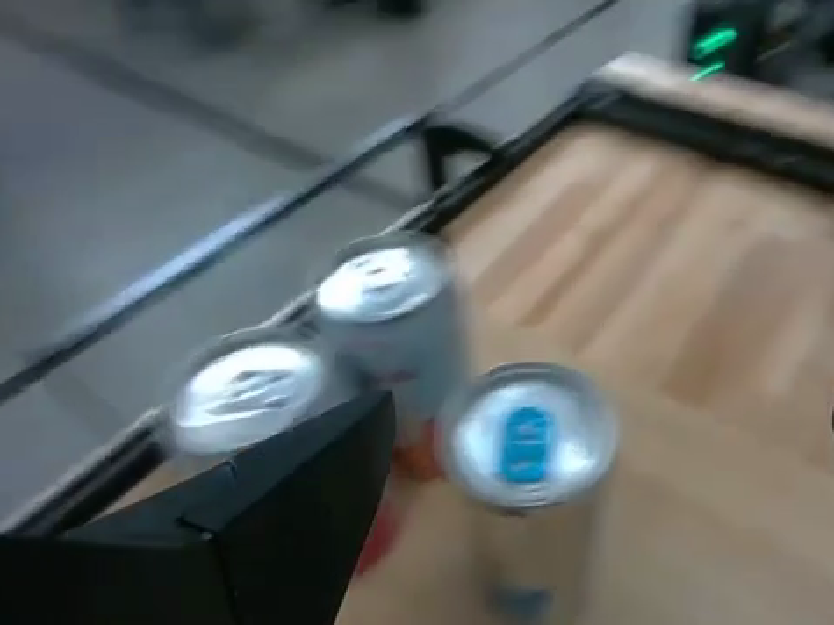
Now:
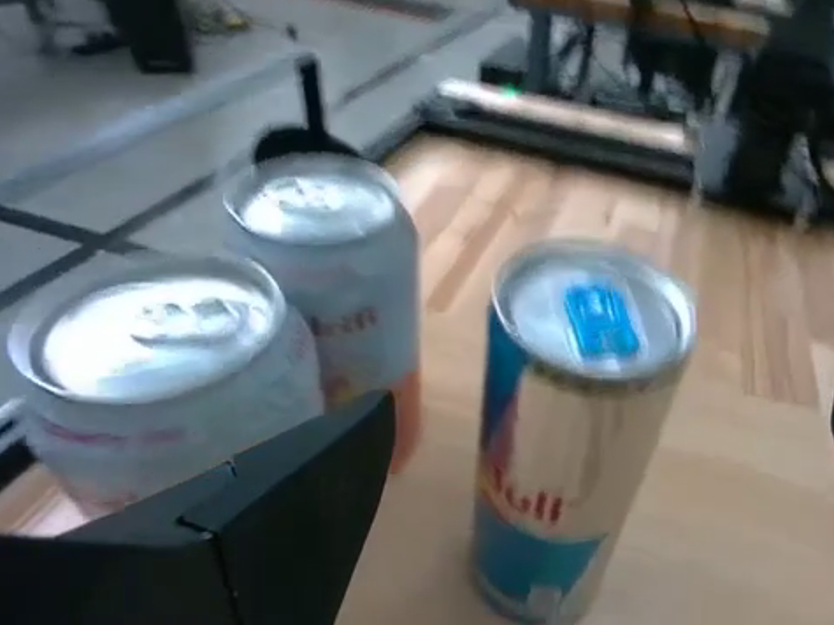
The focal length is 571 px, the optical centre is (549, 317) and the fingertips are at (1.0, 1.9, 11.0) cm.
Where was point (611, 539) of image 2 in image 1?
[569, 589]
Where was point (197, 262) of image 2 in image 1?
[281, 336]
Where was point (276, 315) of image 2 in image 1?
[320, 384]
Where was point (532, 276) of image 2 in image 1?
[495, 392]
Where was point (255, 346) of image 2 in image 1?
[298, 410]
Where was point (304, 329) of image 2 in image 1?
[350, 387]
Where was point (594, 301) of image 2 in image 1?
[532, 427]
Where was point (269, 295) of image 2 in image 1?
[319, 369]
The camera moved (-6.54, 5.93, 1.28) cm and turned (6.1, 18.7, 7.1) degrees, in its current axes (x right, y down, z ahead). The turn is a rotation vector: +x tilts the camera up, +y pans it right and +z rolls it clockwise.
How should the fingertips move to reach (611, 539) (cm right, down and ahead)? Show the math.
Match in image 1: (569, 589)
Lens distortion: small
With the camera's turn undone = (569, 589) rotated by (-6.1, -18.7, -7.1) degrees = (415, 686)
Shift in x = 415 - 611 = -196 px
Pixels from centre = 415 - 549 = -134 px
Depth = (focal length * move right - pixels from centre * move ahead) / shift = (571 * (-6.54) - (-134) * 1.28) / (-196) = (-3734.34 - (-171.52)) / (-196) = -3562.82 / (-196) = 18.2 cm
Right of the camera = (x - centre x) * depth / focal length = (611 - 549) * 18.2 / 571 = 2.0 cm
Down from the camera = (y - centre y) * depth / focal length = (539 - 317) * 18.2 / 571 = 7.1 cm
From the fingertips = (right, down, depth) - fingertips = (2.0, 7.1, 18.2) - (1.0, 1.9, 11.0) = (1.0, 5.2, 7.2) cm
Between the fingers? no
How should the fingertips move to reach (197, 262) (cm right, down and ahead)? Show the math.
Match in image 1: (281, 336)
Lens distortion: small
With the camera's turn undone = (281, 336) rotated by (-6.1, -18.7, -7.1) degrees = (5, 466)
Shift in y = 466 - 262 = 204 px
Pixels from centre = 466 - 317 = 149 px
Depth = (focal length * move down - pixels from centre * move ahead) / shift = (571 * 5.93 - 149 * 1.28) / 204 = (3386.03 - 190.72) / 204 = 3195.31 / 204 = 15.7 cm
Right of the camera = (x - centre x) * depth / focal length = (197 - 549) * 15.7 / 571 = -9.7 cm
Down from the camera = (y - centre y) * depth / focal length = (262 - 317) * 15.7 / 571 = -1.5 cm
From the fingertips = (right, down, depth) - fingertips = (-9.7, -1.5, 15.7) - (1.0, 1.9, 11.0) = (-10.7, -3.4, 4.7) cm
Between the fingers? no
